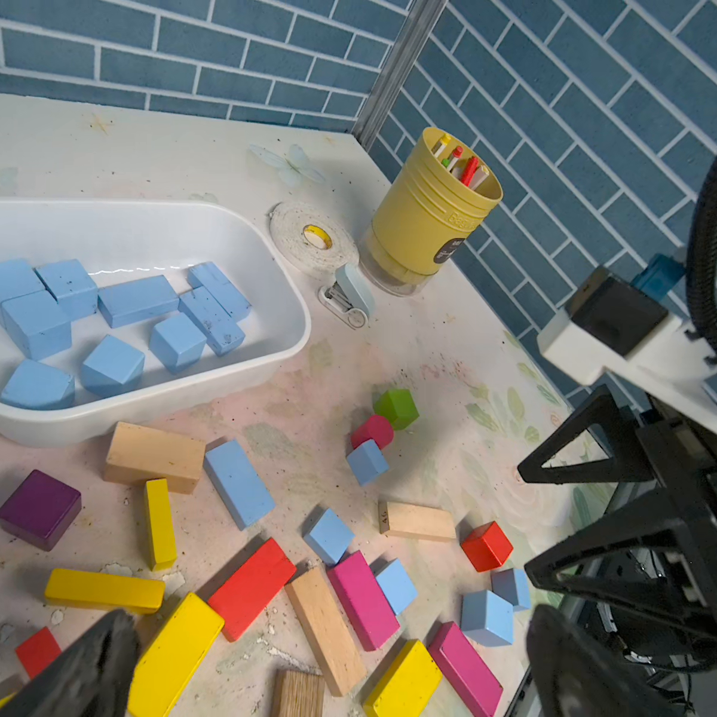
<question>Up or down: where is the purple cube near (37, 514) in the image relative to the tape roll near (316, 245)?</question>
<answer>Down</answer>
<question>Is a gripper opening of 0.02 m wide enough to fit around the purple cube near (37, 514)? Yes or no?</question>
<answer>No</answer>
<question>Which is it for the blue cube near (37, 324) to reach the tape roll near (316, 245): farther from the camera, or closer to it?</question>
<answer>Farther</answer>
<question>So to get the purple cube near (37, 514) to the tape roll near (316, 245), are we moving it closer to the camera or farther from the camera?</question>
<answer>Farther</answer>
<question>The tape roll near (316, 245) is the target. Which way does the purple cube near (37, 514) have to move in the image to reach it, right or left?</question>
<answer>Right</answer>
